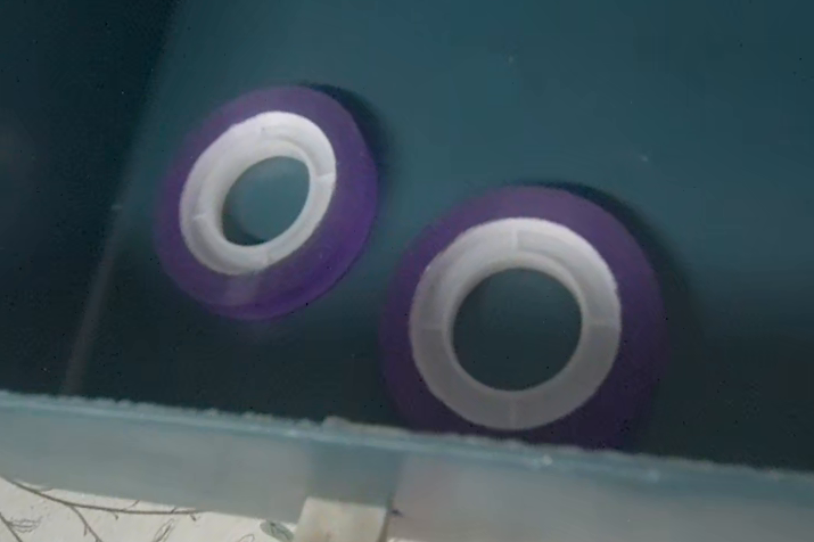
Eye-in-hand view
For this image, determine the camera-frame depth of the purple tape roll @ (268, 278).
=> 16.3 centimetres
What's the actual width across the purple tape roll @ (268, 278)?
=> 5.2 centimetres
